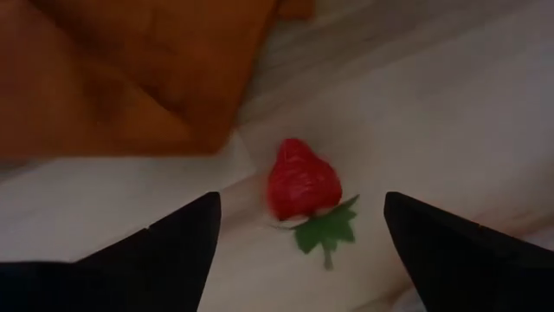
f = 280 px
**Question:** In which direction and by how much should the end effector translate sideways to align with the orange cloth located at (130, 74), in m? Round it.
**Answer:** Left: 0.07 m.

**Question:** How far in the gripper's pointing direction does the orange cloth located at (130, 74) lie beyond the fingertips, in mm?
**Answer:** ~14 mm.

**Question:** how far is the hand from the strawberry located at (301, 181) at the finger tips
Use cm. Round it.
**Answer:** ~1 cm.

